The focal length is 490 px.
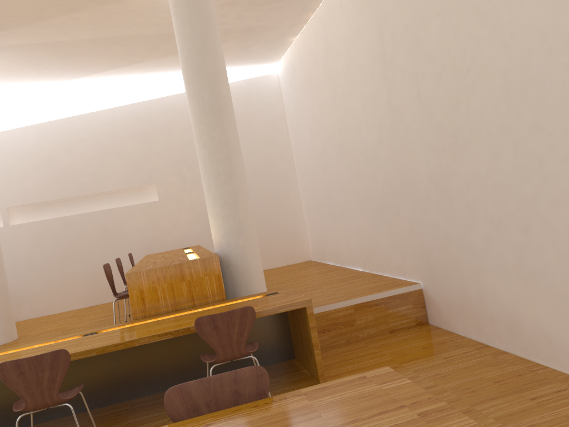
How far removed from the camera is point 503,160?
3145 millimetres

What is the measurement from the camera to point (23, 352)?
11.3 feet

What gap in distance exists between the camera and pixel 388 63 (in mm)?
4376

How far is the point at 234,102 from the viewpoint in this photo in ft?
25.9

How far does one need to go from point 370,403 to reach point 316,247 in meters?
6.15

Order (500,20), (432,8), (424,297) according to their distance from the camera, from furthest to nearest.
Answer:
(424,297)
(432,8)
(500,20)

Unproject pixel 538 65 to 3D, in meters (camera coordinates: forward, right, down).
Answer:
(2.72, 1.40, -0.82)

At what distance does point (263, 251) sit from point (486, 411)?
548cm

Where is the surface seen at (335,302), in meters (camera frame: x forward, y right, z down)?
(4.36, 0.45, 0.78)

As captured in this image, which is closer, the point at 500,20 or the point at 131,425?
the point at 500,20

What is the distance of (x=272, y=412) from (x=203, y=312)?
7.16 feet

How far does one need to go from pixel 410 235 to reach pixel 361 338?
1.04 meters

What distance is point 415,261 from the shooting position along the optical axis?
456 centimetres

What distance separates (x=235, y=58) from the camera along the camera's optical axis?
23.7 ft

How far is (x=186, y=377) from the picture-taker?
157 inches

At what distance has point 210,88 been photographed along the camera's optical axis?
4.59 meters

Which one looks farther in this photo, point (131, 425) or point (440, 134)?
point (440, 134)

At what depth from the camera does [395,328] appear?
4432 mm

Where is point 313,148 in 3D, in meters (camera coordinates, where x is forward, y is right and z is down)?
(6.95, 0.40, -0.92)

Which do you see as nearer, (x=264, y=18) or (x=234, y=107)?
(x=264, y=18)

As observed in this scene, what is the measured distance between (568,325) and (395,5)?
276 centimetres

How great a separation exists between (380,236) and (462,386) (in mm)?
2349

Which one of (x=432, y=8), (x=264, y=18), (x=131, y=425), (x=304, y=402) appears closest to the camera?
(x=304, y=402)
